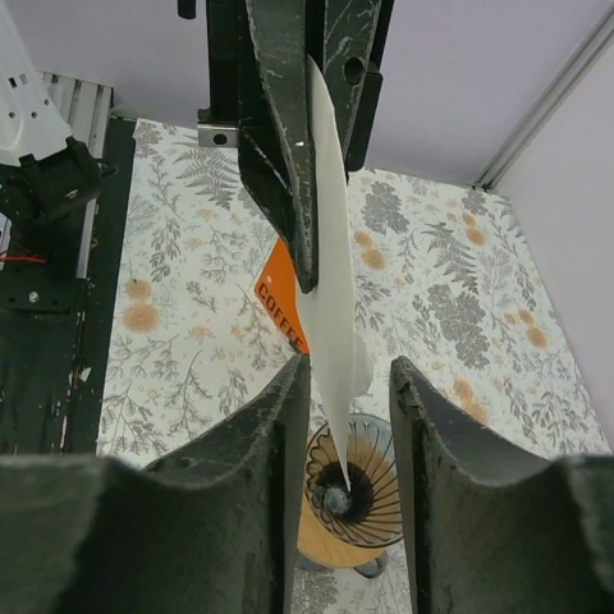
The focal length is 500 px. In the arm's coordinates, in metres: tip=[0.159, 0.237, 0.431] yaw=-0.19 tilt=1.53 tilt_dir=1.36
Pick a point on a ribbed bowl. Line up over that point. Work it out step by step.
Ribbed bowl: at (362, 517)
Going straight down, the gripper lands at: (173, 579)
Gap right in the image ≈ 0.142 m
Gap up in the image ≈ 0.042 m
Image right, in the arm's axes = (cos(yaw), sin(yaw)) = (cos(-0.19), sin(-0.19)) = (0.982, -0.189)
Image up, in the arm's axes = (-sin(yaw), cos(yaw)) = (0.189, 0.982)
Move = gap right * image right + gap up * image up = 0.142 * (0.982, -0.189) + 0.042 * (0.189, 0.982) = (0.147, 0.014) m
Goal = tip + move = (0.159, 0.237) + (0.147, 0.014) = (0.306, 0.251) m
Distance to move = sqrt(0.147^2 + 0.014^2) = 0.148 m
Lined up already (within 0.02 m)? 0.148 >= 0.02, so no
